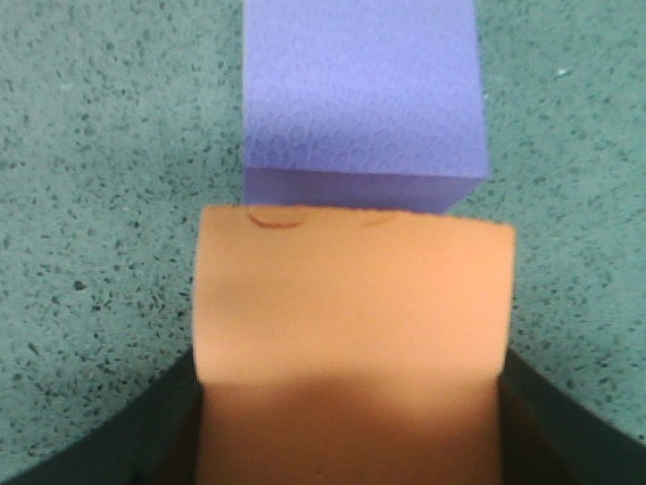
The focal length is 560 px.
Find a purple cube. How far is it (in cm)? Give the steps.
Position in the image: (363, 103)
Opposite edges: (245, 106), (482, 106)
Apparent size = 482 - 245 = 237 px
Actual size: about 5.9 cm
Distance from the camera = focal length * actual size / apparent size = 560 * 5.9 / 237 = 13.9 cm
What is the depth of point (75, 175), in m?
0.179
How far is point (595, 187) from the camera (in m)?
0.211
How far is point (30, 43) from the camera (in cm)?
18.7
